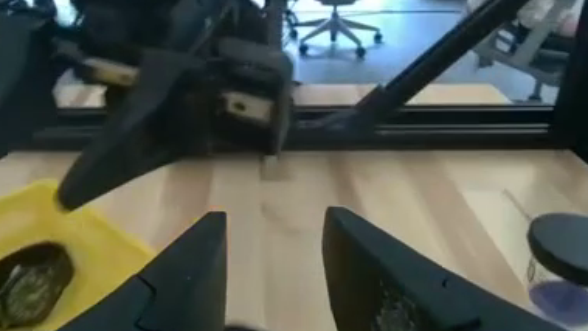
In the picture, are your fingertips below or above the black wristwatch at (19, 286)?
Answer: above
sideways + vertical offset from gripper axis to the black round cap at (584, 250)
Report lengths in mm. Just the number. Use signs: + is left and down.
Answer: -145, +66
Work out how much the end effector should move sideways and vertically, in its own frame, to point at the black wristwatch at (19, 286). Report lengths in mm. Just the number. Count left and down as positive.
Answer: +142, +132
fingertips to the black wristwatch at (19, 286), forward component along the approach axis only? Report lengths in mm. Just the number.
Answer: 159
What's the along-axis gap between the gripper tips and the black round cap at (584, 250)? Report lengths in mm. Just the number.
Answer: 96
